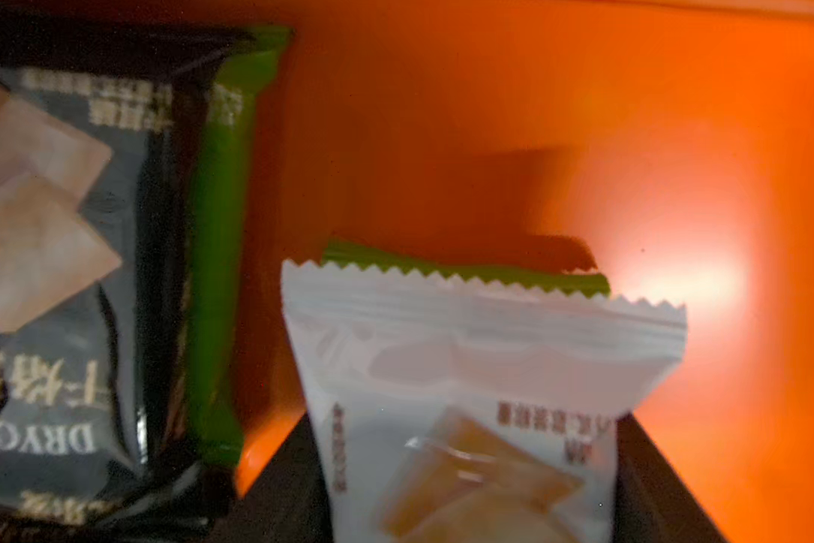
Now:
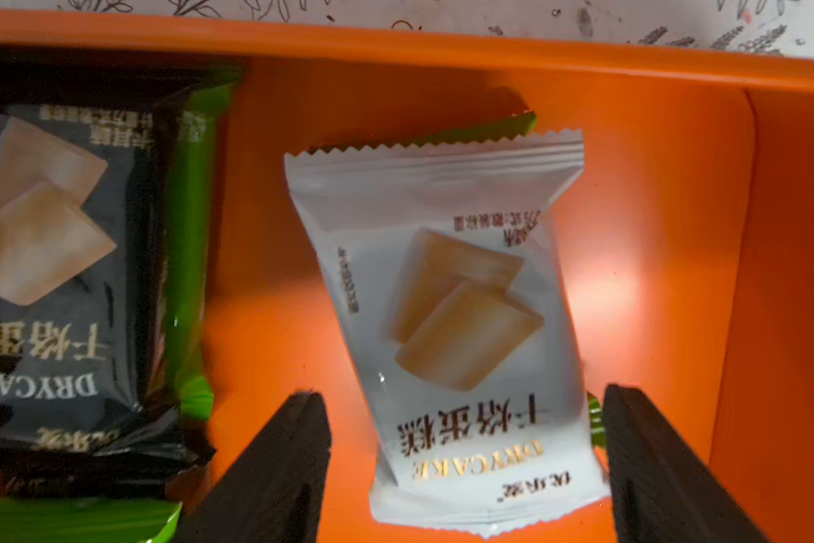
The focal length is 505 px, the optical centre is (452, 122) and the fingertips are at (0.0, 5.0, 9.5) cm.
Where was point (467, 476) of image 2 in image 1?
out of view
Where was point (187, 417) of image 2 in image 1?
[211, 466]
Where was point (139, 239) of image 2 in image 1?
[152, 253]
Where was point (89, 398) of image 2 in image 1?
[86, 456]
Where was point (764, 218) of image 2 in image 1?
out of view
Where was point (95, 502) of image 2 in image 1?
out of view
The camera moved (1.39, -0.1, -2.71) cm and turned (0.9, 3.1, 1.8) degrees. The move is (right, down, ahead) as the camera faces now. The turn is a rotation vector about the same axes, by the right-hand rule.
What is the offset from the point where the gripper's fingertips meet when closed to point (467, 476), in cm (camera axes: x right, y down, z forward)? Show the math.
In image 1: out of view, so can't triangulate
Depth by eye: about 10.4 cm
Right of the camera: about 0.3 cm
Down from the camera: about 6.8 cm
Offset = (right, down, depth) - fingertips = (0.3, 6.8, 10.4) - (0.0, 5.0, 9.5) = (0.3, 1.8, 0.9) cm
Between the fingers? no
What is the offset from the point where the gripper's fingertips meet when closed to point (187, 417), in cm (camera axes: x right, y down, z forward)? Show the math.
In image 1: (211, 466)
Lens distortion: small
With the camera's turn undone = (211, 466) rotated by (-0.9, -3.1, -1.8) degrees = (185, 496)
Parallax in y = 496 - 417 = 79 px
Pixels from centre = 496 - 122 = 374 px
Depth = (focal length * move down - pixels from centre * move ahead) / parallax = (505 * (-0.1) - 374 * (-2.71)) / 79 = (-50.5 - (-1013.54)) / 79 = 963.04 / 79 = 12.2 cm
Right of the camera: about -6.4 cm
Down from the camera: about 6.7 cm
Offset = (right, down, depth) - fingertips = (-6.4, 6.7, 12.2) - (0.0, 5.0, 9.5) = (-6.4, 1.7, 2.7) cm
Between the fingers? no
